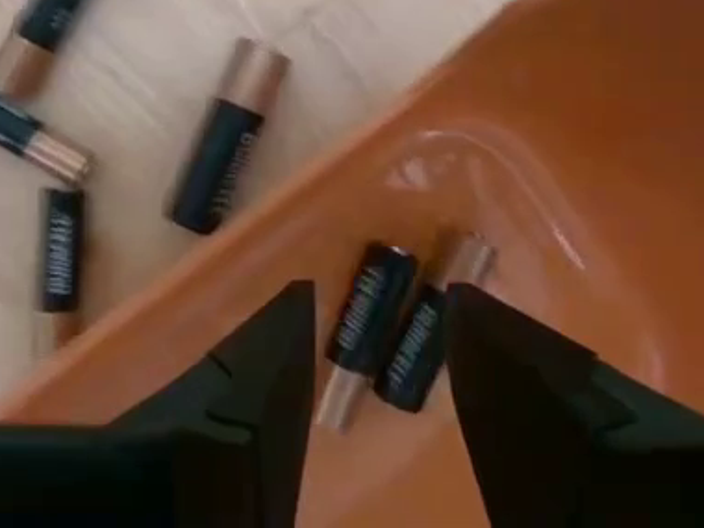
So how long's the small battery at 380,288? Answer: ~0.051 m
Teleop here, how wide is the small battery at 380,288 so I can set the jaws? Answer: ~0.015 m
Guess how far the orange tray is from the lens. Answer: ~0.157 m
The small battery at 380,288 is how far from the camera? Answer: ~0.154 m
